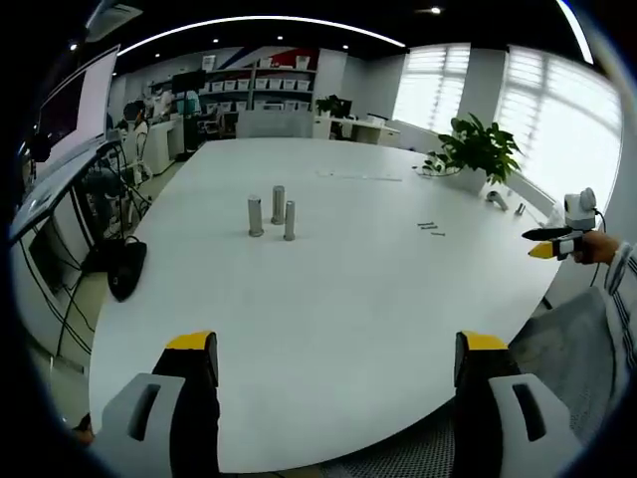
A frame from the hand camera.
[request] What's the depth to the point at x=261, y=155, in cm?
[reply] Around 68.7 cm.
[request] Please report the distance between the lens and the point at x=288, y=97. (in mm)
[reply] Around 3897 mm.
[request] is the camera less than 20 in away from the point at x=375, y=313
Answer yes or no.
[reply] Yes.
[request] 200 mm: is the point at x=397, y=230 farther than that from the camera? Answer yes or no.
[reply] Yes.
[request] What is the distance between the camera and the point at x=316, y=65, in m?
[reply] Around 3.569 m.
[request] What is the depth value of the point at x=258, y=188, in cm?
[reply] Around 46.4 cm.
